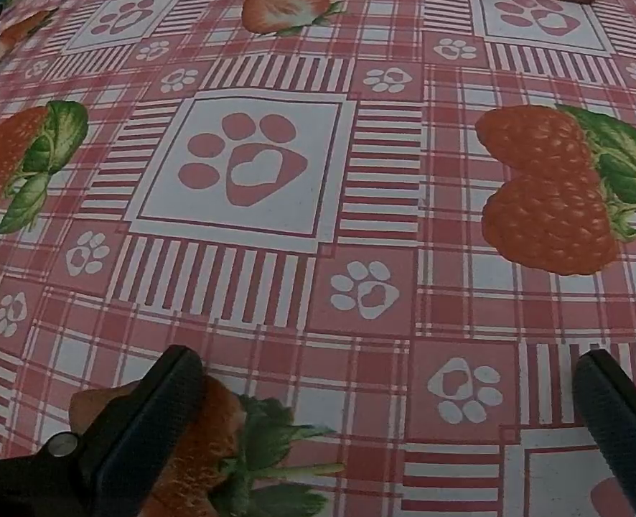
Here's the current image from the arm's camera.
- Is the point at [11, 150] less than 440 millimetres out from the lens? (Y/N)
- Y
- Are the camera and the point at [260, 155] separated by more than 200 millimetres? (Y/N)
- N
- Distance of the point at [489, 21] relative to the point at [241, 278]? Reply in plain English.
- The straight-line distance between the point at [241, 278] and the point at [489, 21] is 175 millimetres.
